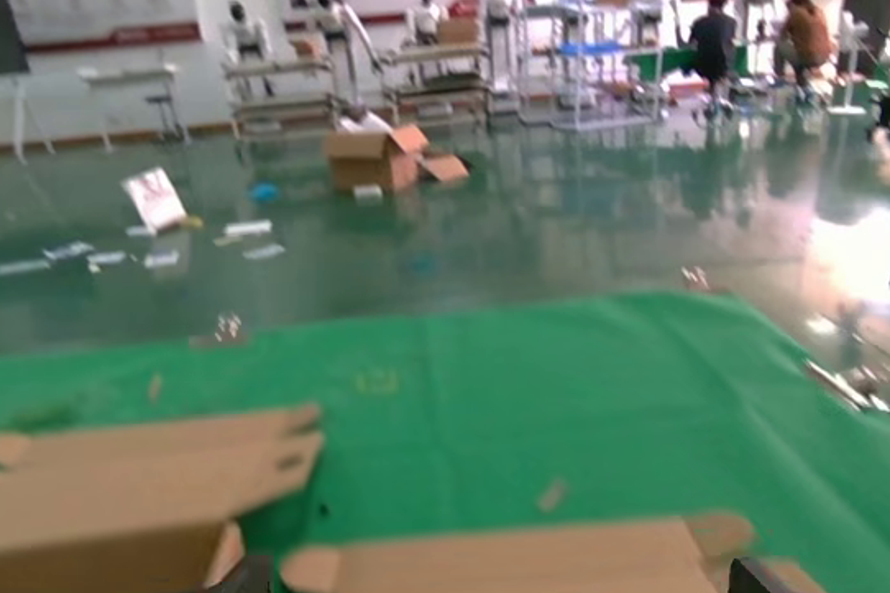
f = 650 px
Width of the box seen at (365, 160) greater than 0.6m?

No.

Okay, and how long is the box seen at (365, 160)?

0.6m.

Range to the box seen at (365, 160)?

4.3m.

